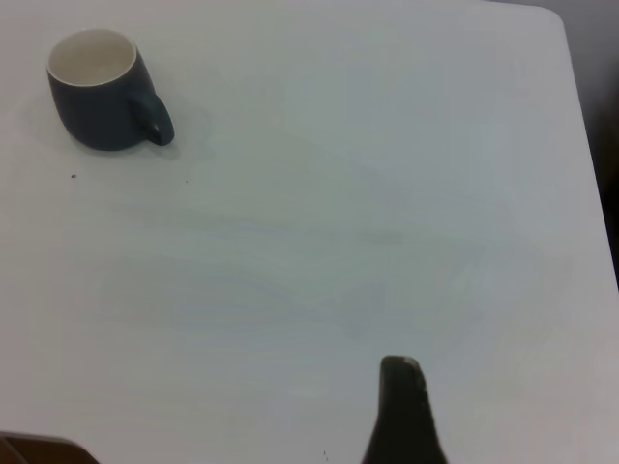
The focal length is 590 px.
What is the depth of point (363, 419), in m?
0.47
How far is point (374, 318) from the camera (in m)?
0.51
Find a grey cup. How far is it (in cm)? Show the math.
Location: (98, 107)
Edges: (60, 117), (149, 75)
Apparent size = √((149 - 60)² + (117 - 75)²) = 98 px
Actual size ≈ 9.4 cm
Depth = focal length · actual size / apparent size = 590 · 9.4 / 98 = 56.6 cm
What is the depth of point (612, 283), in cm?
53.7
